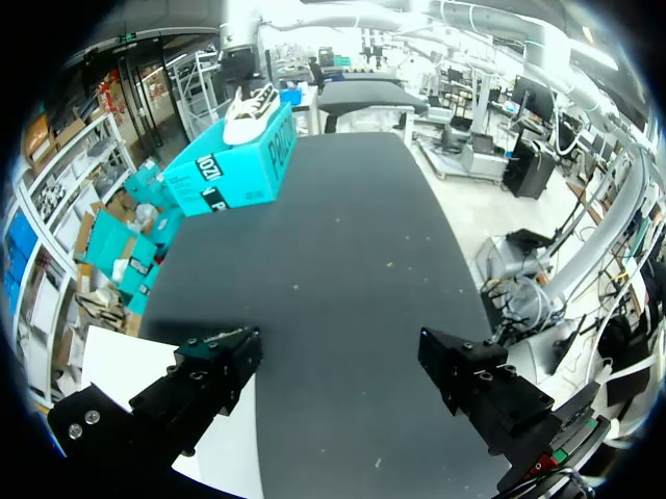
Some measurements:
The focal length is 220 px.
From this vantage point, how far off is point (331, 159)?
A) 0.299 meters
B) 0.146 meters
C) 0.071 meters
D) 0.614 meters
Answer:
D) 0.614 meters
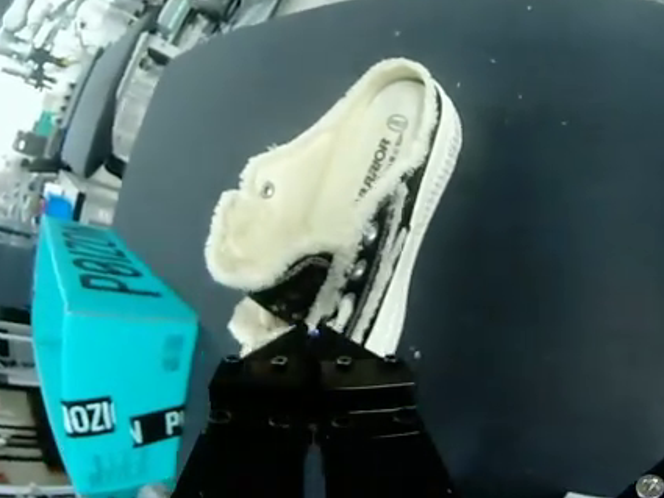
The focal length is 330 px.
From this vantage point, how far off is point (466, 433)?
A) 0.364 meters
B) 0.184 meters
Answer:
B) 0.184 meters
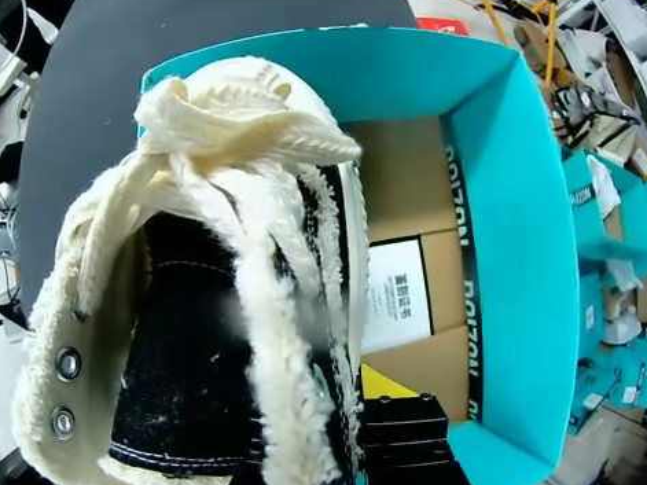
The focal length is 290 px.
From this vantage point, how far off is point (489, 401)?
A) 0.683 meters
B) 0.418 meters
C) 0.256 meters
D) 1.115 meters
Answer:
C) 0.256 meters
